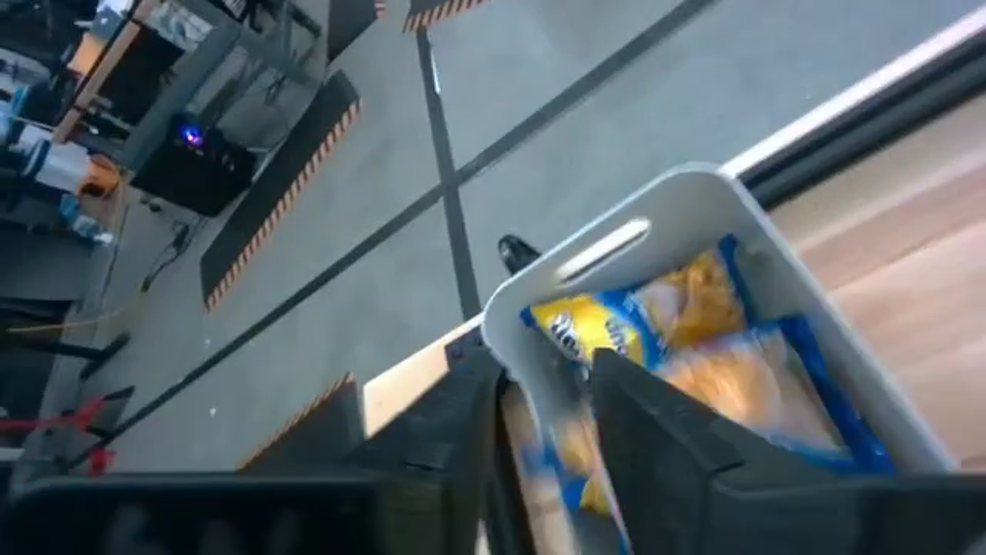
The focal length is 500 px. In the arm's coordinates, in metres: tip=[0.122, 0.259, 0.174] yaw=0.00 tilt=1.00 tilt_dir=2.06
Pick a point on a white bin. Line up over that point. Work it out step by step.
White bin: pixel (694, 207)
Spot straight below the gripper: (744, 465)
Error right in the image ~ 0.017 m, after correcting for the viewing angle (in raw pixels, the point is left of the landing spot)
Error up in the image ~ 0.102 m
Image right, in the arm's axes = (cos(yaw), sin(yaw)) = (cos(0.00), sin(0.00)) = (1.000, 0.000)
Image up, in the arm's axes = (-sin(yaw), cos(yaw)) = (0.000, 1.000)
Move = error right * image right + error up * image up = 0.017 * (1.000, 0.000) + 0.102 * (0.000, 1.000) = (0.017, 0.102) m
New position = tip + move = (0.122, 0.259) + (0.017, 0.102) = (0.139, 0.361) m
Distance to move = sqrt(0.017**2 + 0.102**2) = 0.103 m
Lined up before the move (within 0.02 m)? 0.103 >= 0.02, so no
